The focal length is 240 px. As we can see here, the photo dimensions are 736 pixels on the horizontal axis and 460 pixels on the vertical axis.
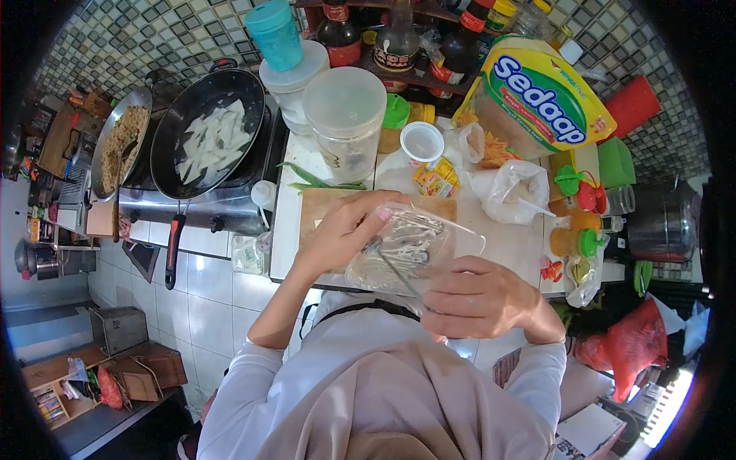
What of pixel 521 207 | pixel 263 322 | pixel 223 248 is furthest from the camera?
pixel 223 248

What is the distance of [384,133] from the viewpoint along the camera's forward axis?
0.376 metres

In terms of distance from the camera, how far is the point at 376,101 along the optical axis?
0.707ft

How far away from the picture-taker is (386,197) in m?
0.255

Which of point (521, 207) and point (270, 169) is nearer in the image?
point (521, 207)

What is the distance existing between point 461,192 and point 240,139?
1.627 ft

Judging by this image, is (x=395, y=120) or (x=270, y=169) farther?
(x=270, y=169)

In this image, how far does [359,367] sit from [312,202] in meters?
0.254

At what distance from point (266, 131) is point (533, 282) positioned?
72.6 cm

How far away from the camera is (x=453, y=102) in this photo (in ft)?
1.382

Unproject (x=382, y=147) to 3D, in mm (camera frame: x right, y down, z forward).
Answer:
(43, -160, 401)

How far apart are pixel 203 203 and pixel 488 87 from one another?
65.4cm

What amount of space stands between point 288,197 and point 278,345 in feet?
0.857

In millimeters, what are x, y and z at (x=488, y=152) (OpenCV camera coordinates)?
(231, -151, 355)

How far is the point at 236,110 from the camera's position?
0.473 m

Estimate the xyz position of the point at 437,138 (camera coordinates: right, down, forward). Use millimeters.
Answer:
(129, -161, 346)

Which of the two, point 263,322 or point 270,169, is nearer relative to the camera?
point 263,322

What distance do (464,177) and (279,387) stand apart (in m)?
0.455

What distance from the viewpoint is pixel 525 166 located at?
310 mm

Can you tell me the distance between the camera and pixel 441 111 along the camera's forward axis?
444 mm

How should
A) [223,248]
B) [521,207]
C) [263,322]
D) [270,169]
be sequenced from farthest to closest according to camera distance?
[223,248] > [270,169] > [521,207] > [263,322]

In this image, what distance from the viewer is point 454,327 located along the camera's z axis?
0.536 ft

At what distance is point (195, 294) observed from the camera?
4.304ft
